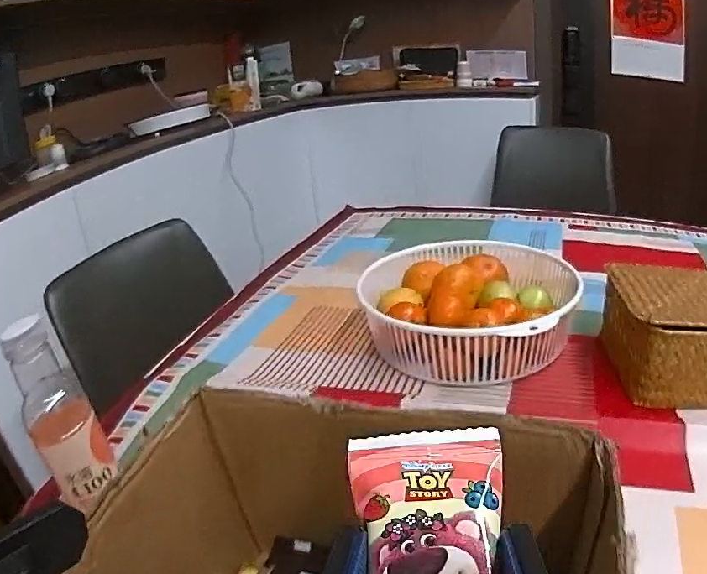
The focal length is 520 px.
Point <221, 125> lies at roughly 5.0 feet from the camera.
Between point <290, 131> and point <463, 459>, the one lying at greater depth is point <290, 131>.
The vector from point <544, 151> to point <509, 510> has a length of 5.0 feet.
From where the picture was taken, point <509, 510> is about 0.8 feet away.
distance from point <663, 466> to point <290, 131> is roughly 5.9 feet
